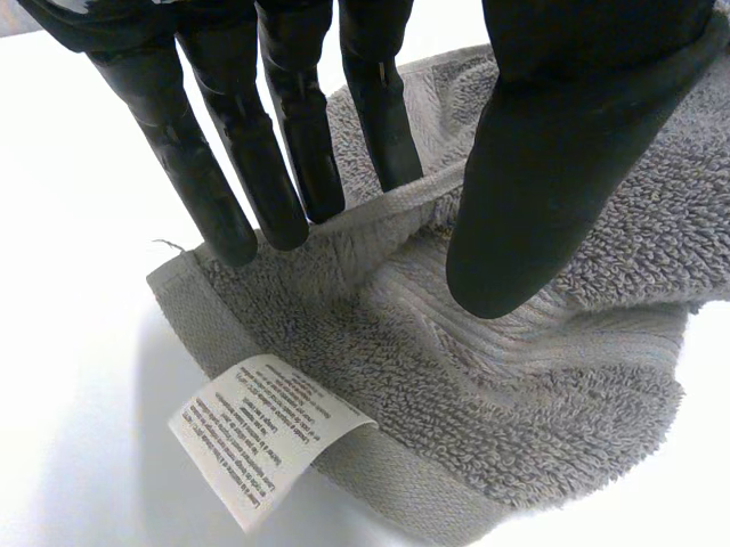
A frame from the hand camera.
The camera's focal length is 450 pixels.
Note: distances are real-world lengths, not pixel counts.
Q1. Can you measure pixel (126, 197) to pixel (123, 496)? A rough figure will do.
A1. about 22 centimetres

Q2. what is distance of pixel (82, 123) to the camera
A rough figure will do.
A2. about 42 centimetres

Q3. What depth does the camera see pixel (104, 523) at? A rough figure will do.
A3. about 21 centimetres

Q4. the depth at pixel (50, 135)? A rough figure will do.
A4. about 41 centimetres

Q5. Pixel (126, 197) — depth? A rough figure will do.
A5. about 34 centimetres

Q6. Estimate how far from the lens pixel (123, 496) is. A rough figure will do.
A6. about 21 centimetres

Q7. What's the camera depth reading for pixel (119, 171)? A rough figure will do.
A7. about 36 centimetres

